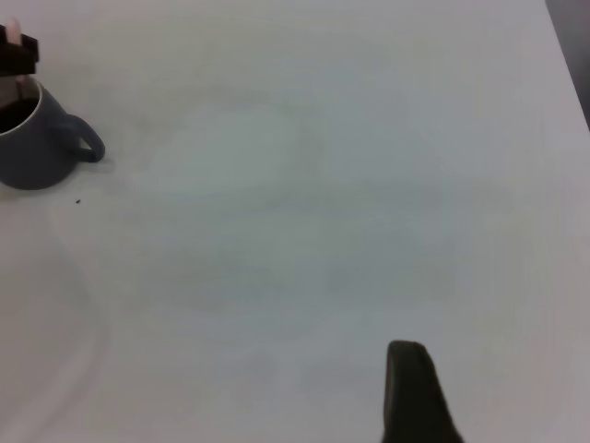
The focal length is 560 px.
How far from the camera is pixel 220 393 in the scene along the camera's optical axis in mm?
459

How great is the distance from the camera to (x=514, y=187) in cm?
54.3

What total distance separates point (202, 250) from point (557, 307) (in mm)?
316

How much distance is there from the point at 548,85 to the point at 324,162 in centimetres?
26.0

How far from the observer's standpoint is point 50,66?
0.648 meters

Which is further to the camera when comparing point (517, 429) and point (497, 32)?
point (497, 32)

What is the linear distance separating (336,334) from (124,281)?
0.198 meters

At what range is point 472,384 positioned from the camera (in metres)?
0.450

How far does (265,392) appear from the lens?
45.8cm

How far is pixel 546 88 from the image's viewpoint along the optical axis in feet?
1.982

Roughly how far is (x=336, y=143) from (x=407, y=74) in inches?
4.82

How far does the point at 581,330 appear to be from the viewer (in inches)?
18.35

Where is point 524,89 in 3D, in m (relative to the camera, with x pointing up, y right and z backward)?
(0.147, 0.250, -0.604)

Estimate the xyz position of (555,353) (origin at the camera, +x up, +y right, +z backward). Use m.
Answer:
(-0.103, 0.216, -0.461)

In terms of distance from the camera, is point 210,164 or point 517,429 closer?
point 517,429

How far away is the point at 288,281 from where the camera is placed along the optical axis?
1.668ft

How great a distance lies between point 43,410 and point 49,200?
20.5cm

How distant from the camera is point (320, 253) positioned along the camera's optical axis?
0.520 meters

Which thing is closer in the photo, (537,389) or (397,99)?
(537,389)

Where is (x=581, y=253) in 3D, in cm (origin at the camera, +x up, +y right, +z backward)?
(-2.4, 25.8, -50.2)

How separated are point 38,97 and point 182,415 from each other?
31.3 cm
